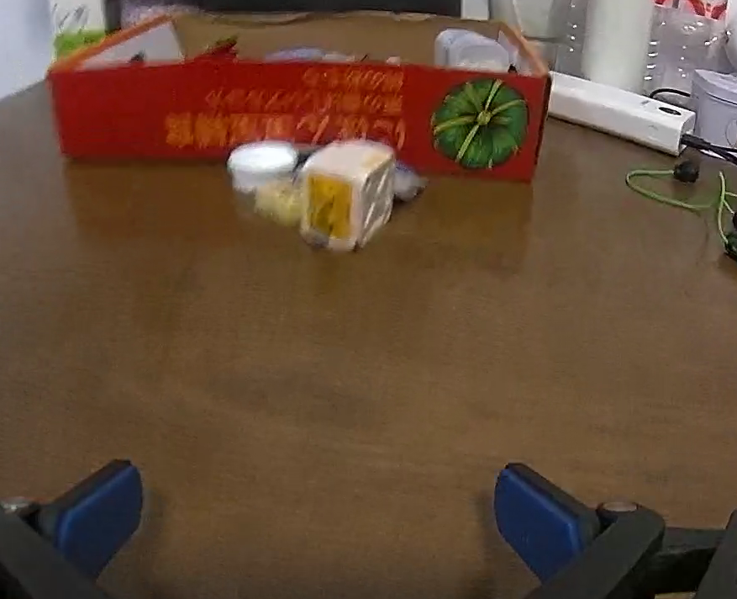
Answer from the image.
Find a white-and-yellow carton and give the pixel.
(343, 208)
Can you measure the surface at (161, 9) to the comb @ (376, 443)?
This image doesn't seem to have a comb in it.
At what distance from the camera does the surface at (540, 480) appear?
0.128m
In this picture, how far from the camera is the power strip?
0.470m
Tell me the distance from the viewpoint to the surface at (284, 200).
0.328m
